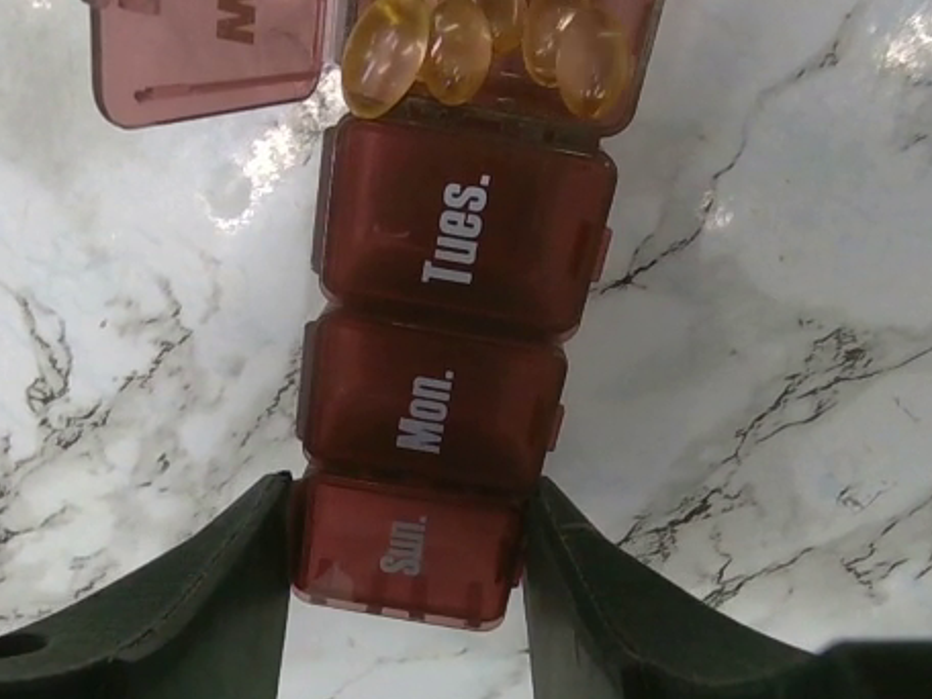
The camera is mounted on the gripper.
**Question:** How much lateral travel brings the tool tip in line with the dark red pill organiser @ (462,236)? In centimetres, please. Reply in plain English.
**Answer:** Roughly 0.9 centimeters to the right for the dark red pill organiser @ (462,236).

